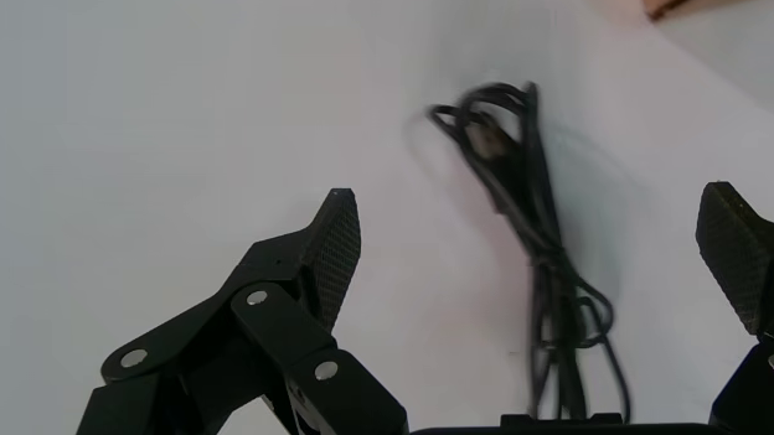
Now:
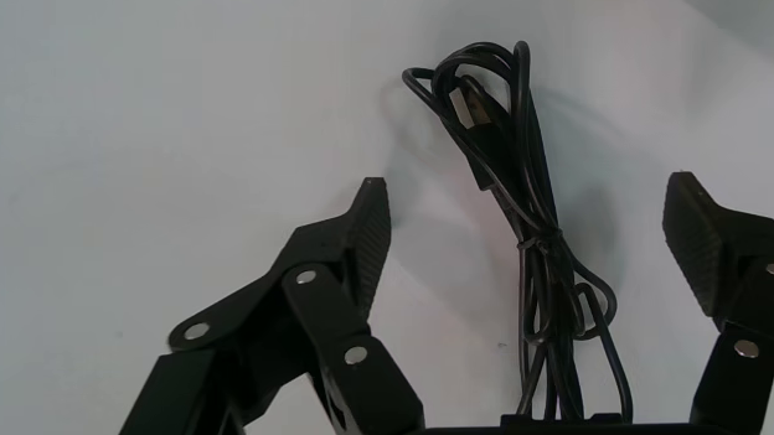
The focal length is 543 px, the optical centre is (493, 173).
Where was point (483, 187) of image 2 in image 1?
[497, 211]
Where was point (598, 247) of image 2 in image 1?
[597, 263]
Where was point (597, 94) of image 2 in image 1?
[595, 126]
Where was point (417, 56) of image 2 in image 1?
[434, 92]
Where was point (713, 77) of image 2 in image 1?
[700, 109]
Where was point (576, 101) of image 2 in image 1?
[576, 131]
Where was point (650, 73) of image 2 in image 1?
[642, 106]
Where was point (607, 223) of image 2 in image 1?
[604, 242]
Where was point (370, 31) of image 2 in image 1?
[393, 70]
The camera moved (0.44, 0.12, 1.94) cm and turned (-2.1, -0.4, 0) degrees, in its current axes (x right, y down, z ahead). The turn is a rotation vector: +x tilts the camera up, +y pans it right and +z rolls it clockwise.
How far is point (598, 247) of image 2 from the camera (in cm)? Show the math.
In image 1: (597, 263)
Lens distortion: small
With the camera's turn undone = (597, 263) rotated by (2.1, 0.4, 0) degrees = (600, 243)
Disparity in y = 243 − 247 = -4 px, too small to triangulate
Depth ≈ 18.0 cm
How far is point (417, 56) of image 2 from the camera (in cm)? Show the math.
In image 1: (434, 92)
Lens distortion: small
With the camera's turn undone = (434, 92) rotated by (2.1, 0.4, 0) degrees = (437, 72)
Disparity in x = 437 − 417 = 20 px
Pixels from centre = 437 − 493 = -56 px
Depth = (focal length × move right − pixels from centre × move ahead) ÷ disparity = (543 × 0.44 − (-56) × 1.94) ÷ 20 = (238.92 − (-108.64)) ÷ 20 = 347.56 ÷ 20 = 17.4 cm
